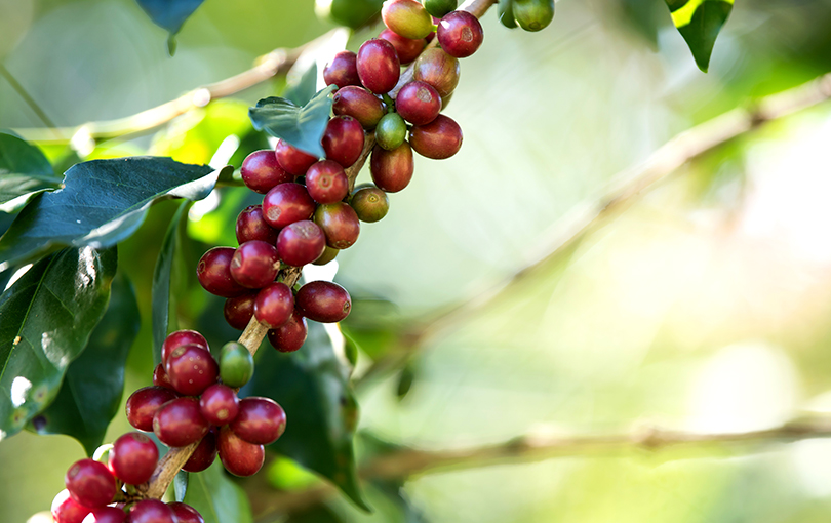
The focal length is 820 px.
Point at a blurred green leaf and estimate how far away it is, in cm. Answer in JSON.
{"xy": [96, 375], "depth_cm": 29.8}
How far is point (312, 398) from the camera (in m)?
0.34
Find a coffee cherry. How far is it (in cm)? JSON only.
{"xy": [259, 420], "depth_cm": 21.7}
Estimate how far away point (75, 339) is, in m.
0.24
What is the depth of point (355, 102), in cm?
24.0
